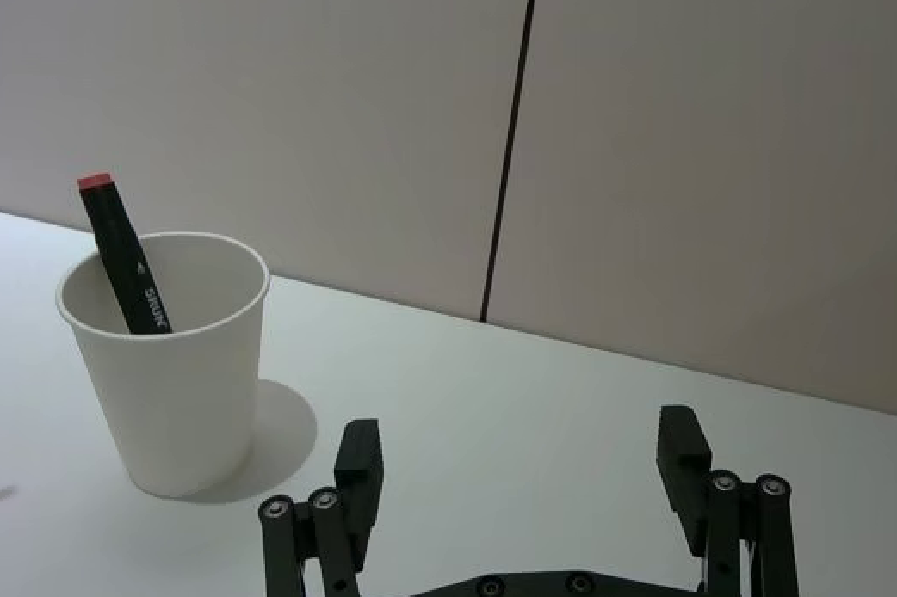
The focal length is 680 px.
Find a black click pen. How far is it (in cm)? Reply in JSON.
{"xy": [116, 238], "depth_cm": 31.6}
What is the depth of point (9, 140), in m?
0.509
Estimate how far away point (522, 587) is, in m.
0.116
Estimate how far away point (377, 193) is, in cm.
47.2
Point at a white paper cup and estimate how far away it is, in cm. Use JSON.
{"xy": [176, 393], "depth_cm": 29.7}
